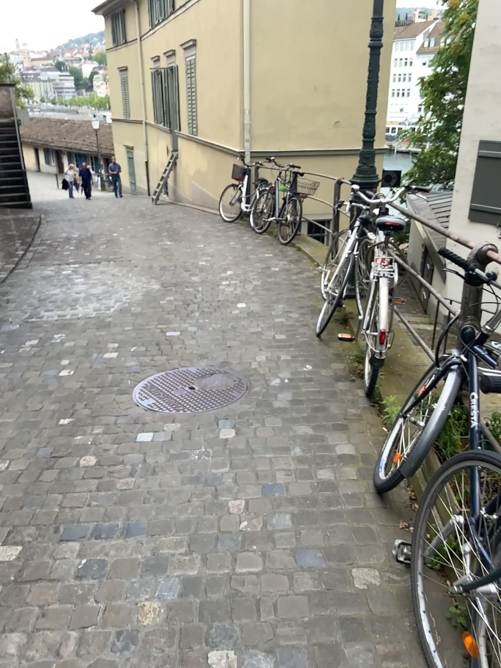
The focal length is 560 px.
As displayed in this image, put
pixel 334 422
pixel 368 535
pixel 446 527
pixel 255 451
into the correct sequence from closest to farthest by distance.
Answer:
pixel 446 527, pixel 368 535, pixel 255 451, pixel 334 422

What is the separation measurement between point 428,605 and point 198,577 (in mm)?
754

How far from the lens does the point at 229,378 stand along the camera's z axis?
11.6 feet

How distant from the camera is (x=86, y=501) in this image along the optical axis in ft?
7.68

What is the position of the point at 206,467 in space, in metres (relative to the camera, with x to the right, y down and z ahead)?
(-0.20, 0.64, 2.56)

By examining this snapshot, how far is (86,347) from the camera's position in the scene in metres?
4.16

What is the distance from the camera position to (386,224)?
125 inches

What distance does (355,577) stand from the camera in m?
1.89

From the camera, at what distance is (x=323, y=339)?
4.17m

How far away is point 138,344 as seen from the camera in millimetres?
4176

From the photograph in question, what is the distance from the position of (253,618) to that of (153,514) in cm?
66

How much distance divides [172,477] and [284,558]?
0.70 m

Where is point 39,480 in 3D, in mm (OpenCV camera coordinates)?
(-942, 688, 2502)

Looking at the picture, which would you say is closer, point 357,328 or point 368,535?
point 368,535

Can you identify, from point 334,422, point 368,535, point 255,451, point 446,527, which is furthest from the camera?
point 334,422

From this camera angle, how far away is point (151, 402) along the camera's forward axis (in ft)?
10.6

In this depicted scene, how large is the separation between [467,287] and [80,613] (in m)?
1.76

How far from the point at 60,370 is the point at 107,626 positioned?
2270 millimetres

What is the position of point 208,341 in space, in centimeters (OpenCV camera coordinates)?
(-31, 11, 420)

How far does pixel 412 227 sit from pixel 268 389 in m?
1.24

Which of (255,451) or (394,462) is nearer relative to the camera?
(394,462)

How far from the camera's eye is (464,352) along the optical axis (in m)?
2.07

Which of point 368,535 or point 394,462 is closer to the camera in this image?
point 368,535
